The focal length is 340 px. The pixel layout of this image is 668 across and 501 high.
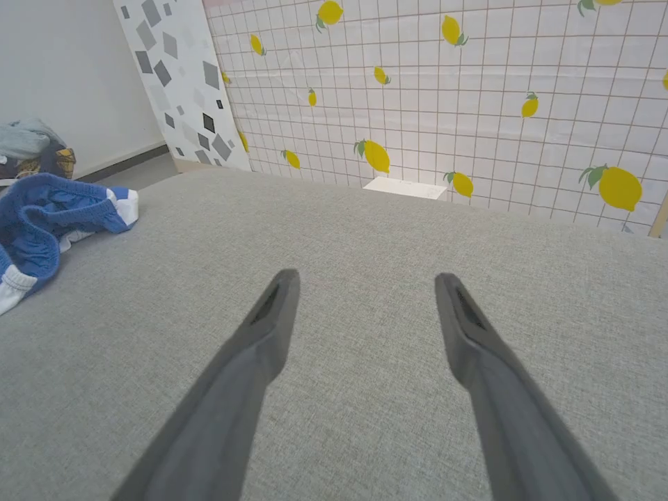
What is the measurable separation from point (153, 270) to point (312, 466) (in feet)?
0.82

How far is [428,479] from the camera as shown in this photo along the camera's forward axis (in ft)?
0.52

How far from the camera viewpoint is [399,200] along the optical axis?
41.2 cm

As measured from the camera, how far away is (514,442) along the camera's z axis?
0.06 m

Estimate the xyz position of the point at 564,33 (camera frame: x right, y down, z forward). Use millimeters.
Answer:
(424, -401, 594)

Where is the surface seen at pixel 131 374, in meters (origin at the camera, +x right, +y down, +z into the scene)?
(-0.138, 0.084, 0.241)

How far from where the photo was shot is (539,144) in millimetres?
714

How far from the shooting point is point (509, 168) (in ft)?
2.55

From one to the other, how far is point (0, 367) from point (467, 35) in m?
0.87

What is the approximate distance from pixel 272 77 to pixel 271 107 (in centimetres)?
9.6

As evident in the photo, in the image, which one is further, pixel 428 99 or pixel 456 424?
pixel 428 99

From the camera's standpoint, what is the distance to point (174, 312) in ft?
0.93

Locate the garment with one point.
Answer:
(14, 251)

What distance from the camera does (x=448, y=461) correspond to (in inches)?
6.41

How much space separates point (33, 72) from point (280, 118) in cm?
126.9

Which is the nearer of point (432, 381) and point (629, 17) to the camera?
point (432, 381)

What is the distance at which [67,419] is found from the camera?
0.728 feet

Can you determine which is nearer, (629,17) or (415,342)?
(415,342)
